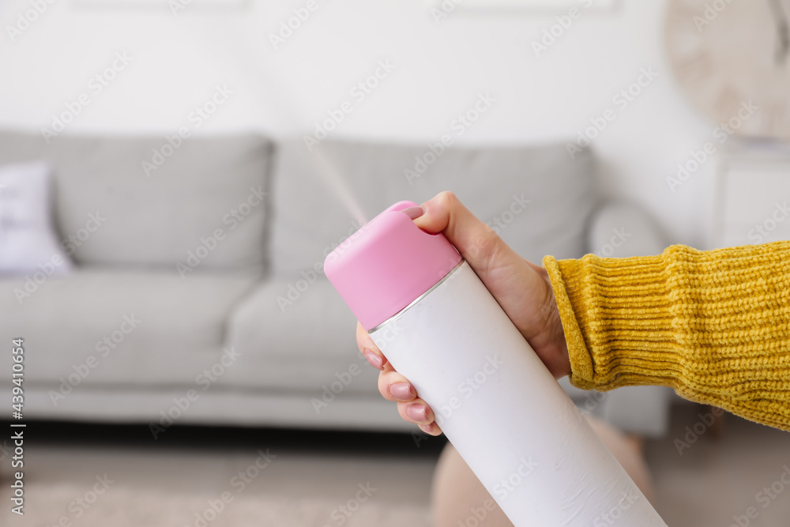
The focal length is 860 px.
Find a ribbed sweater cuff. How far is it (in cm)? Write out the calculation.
Pixel: (616, 321)
Edge pixels: (583, 257), (649, 384)
Size in the image = √((649 − 583)² + (384 − 257)²) = 143 px
Actual size ≈ 8.7 cm
Distance = focal length × actual size / size in the image = 860 × 8.7 / 143 = 52.3 cm
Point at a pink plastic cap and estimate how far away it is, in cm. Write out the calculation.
Pixel: (389, 265)
Edge pixels: (340, 293), (442, 235)
Size in the image = √((442 − 340)² + (293 − 235)²) = 117 px
Actual size ≈ 6.4 cm
Distance = focal length × actual size / size in the image = 860 × 6.4 / 117 = 47.0 cm
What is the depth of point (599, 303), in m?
0.522
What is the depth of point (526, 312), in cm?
55.5
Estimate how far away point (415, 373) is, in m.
0.468
